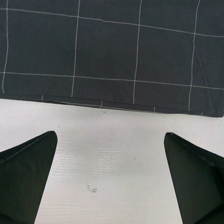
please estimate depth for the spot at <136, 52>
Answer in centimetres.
28.8 cm.
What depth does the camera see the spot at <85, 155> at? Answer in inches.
That's 11.6 in.
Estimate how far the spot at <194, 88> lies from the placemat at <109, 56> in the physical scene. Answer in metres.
About 0.152 m.
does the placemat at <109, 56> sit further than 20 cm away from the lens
Yes
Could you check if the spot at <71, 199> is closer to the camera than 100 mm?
No
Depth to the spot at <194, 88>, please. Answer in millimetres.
It's 305 mm away.
